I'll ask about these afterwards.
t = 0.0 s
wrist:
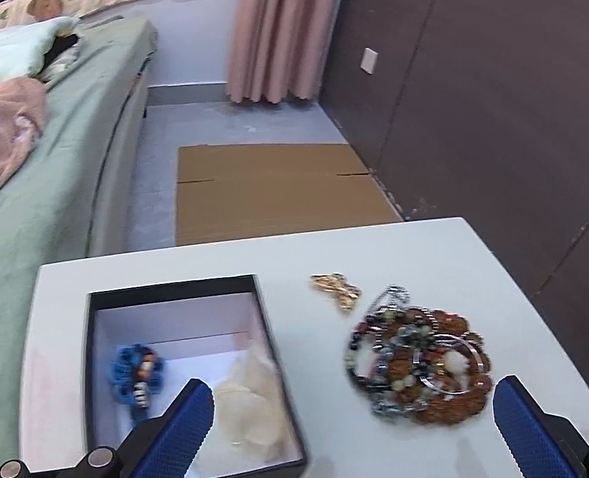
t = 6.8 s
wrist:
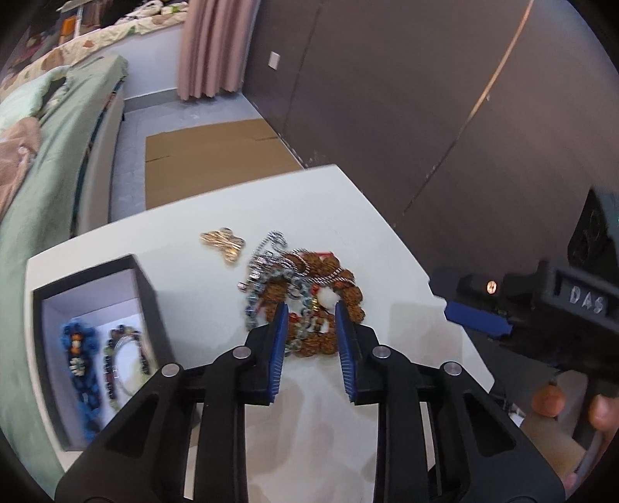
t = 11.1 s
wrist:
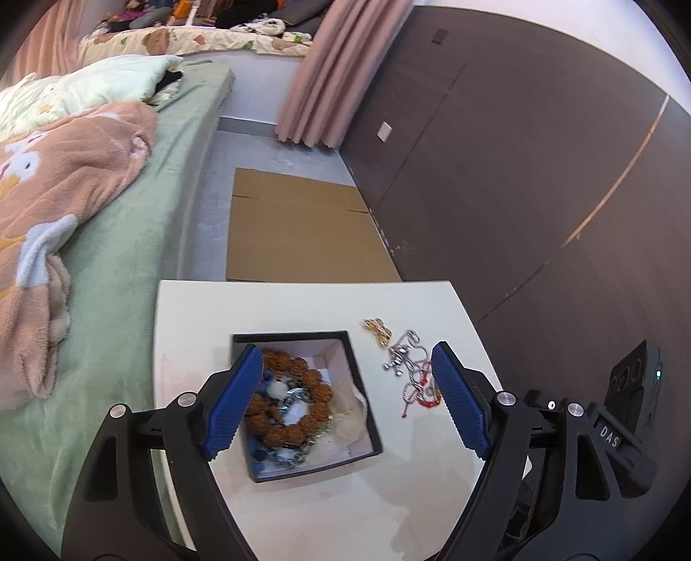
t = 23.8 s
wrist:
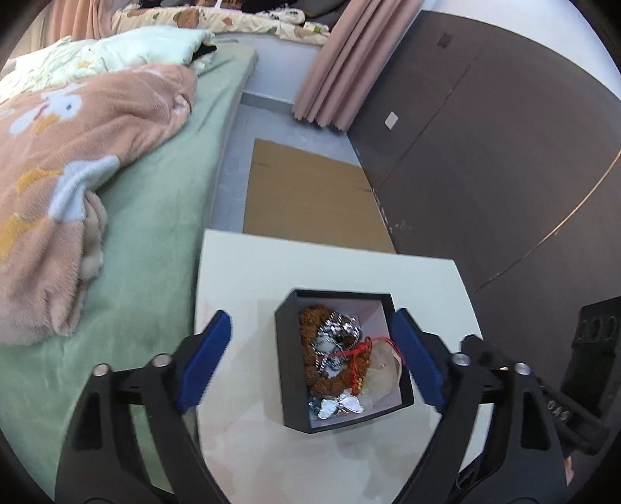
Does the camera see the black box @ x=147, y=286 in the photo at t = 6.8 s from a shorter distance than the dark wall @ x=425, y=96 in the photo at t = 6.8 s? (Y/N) Y
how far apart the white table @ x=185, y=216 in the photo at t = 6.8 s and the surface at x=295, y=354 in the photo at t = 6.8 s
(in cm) Roughly 17.2cm
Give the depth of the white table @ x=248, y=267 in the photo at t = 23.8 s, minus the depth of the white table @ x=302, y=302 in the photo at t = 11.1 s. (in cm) -6.1cm
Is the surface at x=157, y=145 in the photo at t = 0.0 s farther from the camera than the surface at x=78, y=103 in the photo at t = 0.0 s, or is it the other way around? The surface at x=157, y=145 in the photo at t = 0.0 s
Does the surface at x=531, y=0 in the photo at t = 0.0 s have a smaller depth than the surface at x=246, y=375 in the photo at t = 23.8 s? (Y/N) N
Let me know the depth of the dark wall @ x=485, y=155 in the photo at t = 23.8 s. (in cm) Roughly 65.7cm
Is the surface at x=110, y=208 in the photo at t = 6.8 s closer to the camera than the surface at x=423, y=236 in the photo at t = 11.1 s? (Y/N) Y
